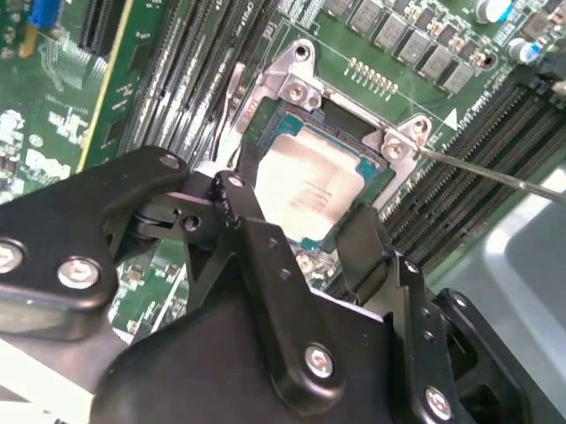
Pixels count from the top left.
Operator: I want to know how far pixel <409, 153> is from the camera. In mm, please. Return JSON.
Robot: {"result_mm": 148}
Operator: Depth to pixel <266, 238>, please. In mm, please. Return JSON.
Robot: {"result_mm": 86}
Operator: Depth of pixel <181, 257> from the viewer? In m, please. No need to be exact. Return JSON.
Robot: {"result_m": 0.19}
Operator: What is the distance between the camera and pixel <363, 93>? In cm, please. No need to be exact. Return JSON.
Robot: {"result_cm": 14}
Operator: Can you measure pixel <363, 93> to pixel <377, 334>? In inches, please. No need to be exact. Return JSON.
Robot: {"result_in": 4}
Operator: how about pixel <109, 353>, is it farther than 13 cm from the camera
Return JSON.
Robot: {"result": false}
